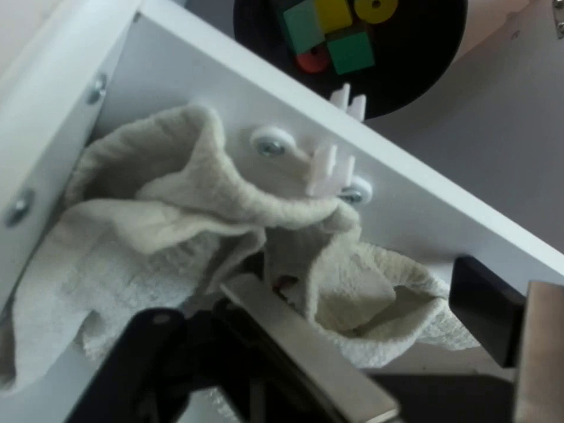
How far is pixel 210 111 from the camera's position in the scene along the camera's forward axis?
0.113 meters

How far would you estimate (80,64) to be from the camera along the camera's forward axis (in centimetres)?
8.1

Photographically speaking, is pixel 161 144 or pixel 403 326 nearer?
pixel 161 144

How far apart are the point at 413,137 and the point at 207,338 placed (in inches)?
12.70

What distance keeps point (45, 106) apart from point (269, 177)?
7.1 cm

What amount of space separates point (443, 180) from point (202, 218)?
0.075m

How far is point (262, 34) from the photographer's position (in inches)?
14.18

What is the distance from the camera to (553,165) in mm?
264

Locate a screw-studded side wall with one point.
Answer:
(56, 150)

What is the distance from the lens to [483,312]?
0.139 m

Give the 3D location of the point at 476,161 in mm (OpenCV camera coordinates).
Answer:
(142, -36, 315)

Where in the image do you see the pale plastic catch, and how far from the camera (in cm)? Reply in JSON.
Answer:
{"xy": [329, 175], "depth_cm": 12.0}

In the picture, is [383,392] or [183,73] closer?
[383,392]

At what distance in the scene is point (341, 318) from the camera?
0.166 meters

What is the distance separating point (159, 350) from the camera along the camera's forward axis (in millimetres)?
95

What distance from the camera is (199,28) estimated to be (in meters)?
0.103

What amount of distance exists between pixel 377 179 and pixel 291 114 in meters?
0.034

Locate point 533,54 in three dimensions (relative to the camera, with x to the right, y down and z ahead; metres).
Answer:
(0.184, -0.115, 0.318)

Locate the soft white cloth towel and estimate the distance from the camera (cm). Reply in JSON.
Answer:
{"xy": [218, 200], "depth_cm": 11.1}
